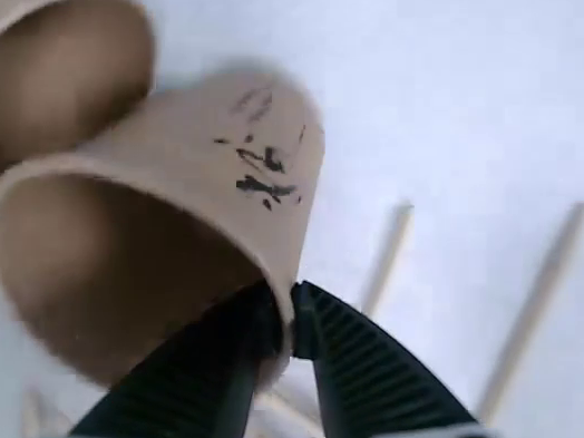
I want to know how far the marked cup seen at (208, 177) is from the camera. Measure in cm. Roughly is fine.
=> 12 cm.
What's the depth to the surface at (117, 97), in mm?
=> 179 mm.
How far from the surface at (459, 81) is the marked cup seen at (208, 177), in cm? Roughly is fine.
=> 16 cm.
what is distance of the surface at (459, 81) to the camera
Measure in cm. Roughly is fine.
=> 23 cm.
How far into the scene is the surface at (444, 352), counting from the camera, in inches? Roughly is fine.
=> 8 in.
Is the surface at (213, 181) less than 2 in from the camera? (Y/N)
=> N.
